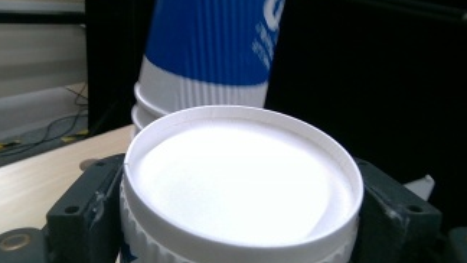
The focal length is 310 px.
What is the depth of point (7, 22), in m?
1.121
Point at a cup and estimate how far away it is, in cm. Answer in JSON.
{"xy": [242, 182], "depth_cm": 7.9}
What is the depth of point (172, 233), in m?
0.063
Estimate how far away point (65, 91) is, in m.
2.144
